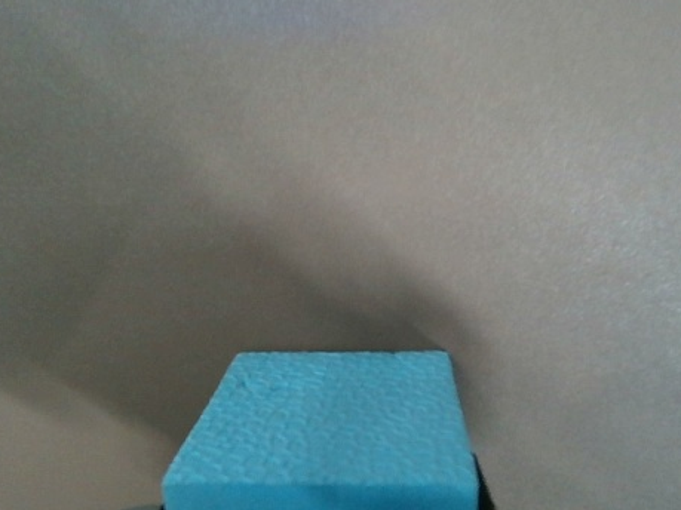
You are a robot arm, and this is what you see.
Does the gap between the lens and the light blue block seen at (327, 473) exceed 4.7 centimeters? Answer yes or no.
yes
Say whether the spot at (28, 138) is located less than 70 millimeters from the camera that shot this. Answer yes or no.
no
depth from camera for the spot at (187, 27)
roughly 14.1 centimeters
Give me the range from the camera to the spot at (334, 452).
roughly 11.3 centimeters
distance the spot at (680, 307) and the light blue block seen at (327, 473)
roughly 10.4 centimeters
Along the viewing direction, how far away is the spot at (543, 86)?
roughly 13.6 centimeters
